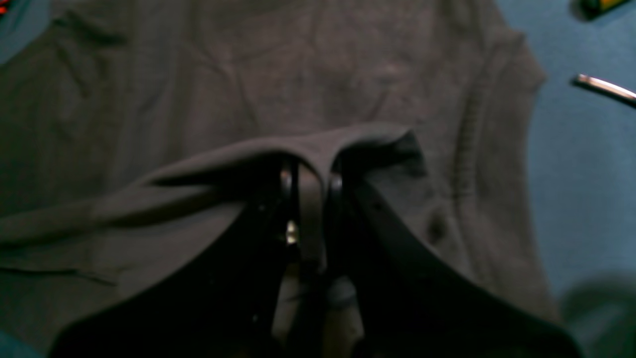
How far into the scene is the shirt @ (248, 75), counting from the camera?
=> 15.7 cm
How far into the scene is pixel (437, 170), counting from the camera?
=> 12.0 cm
How far into the scene is pixel (337, 116), counting from the camera?
=> 14.0 cm
How far into the scene is pixel (278, 97), counting from the camera?
=> 15.0 cm
